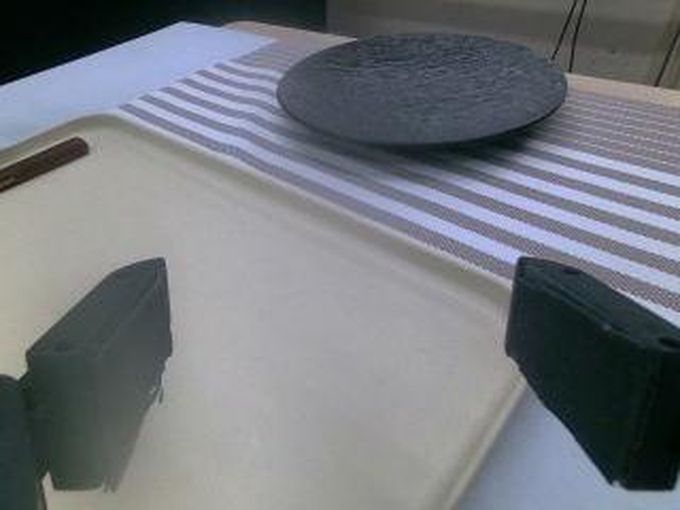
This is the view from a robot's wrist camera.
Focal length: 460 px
Along the camera's viewing axis, the point at x=617, y=215 is 25.6 centimeters out.
The point at x=83, y=375 lies at roughly 6.0 centimeters from the camera.
Straight-line distance, the point at x=83, y=375 to the point at x=319, y=449: 11.3 centimeters.
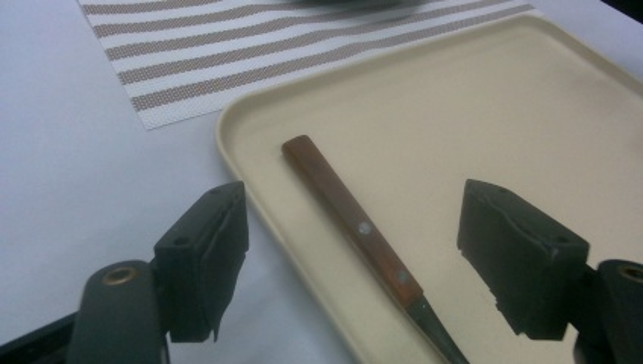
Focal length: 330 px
Along the camera's viewing axis, the point at x=617, y=247 is 19.7 centimeters out.
The point at x=276, y=281 lies at roughly 14.5 centimeters from the camera.
Straight-line distance, the point at x=525, y=228 to the point at x=536, y=234: 0.3 centimeters.
